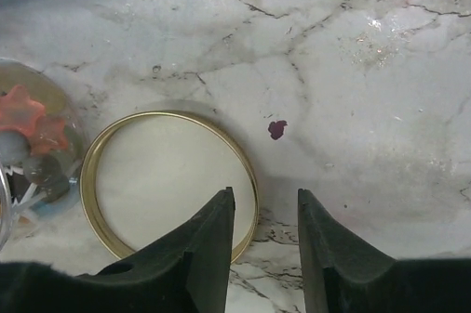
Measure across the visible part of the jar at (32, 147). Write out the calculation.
True size ~ 7.6 cm
Opposite edges: (32, 70), (32, 231)
Size in the image = 231 - 70 = 161 px
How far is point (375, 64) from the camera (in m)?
0.154
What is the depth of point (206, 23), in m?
0.155
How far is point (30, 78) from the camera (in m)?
0.161
